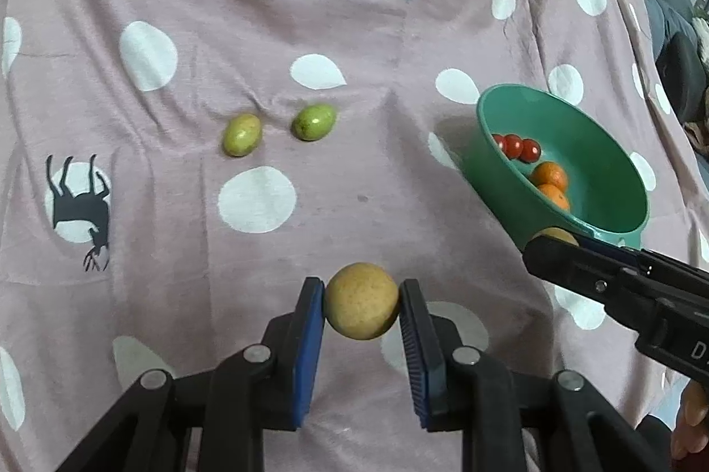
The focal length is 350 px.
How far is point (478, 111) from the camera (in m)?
0.283
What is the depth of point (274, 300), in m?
0.229
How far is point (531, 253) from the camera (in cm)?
13.4
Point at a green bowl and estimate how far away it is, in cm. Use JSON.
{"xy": [608, 198], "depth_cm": 32.5}
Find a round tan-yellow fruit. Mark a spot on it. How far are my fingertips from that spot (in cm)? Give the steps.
Where the fingertips would meet: at (364, 292), depth: about 13.1 cm
Round tan-yellow fruit: at (360, 295), depth: about 10.5 cm
Forward = object depth - fingertip depth = 10.5 - 13.1 = -2.6 cm
Right of the fingertips: about -0.1 cm
Down from the fingertips: about -0.6 cm
Total distance = sqrt(forward^2 + right^2 + down^2) = sqrt((-2.6)^2 + (-0.1)^2 + (-0.6)^2) = 2.7 cm
